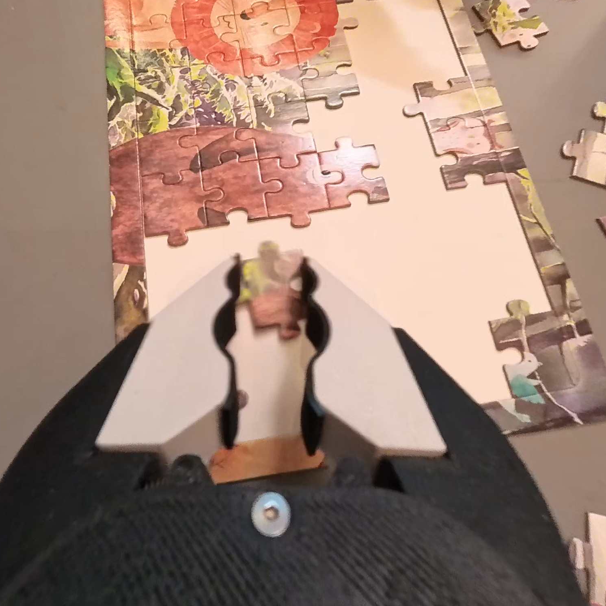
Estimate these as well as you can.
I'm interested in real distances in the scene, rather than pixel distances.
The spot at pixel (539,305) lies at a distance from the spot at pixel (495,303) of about 2.0 centimetres.
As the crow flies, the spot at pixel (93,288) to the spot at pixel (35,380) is 4.7 centimetres.
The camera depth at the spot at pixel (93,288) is 14.9 centimetres.
